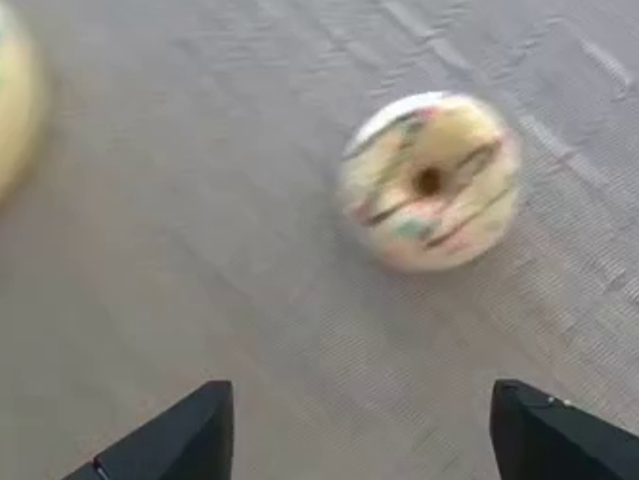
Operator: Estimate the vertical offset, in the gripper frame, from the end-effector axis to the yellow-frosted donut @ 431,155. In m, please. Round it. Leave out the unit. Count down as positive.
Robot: -0.04
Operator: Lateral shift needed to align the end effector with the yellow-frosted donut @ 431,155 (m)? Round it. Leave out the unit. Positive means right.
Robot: 0.02
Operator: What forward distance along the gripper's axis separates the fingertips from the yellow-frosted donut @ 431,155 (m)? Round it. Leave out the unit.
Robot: 0.08
